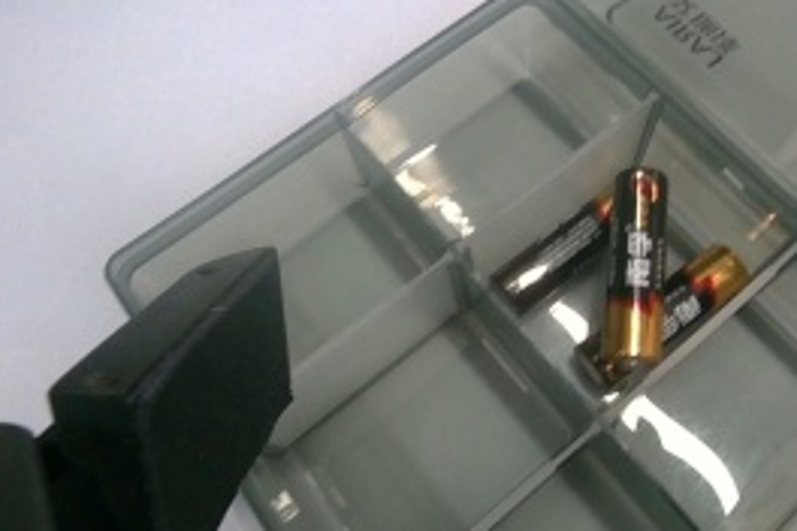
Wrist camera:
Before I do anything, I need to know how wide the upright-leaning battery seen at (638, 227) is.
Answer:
1.2cm.
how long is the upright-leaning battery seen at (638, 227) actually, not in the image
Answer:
5.1cm.
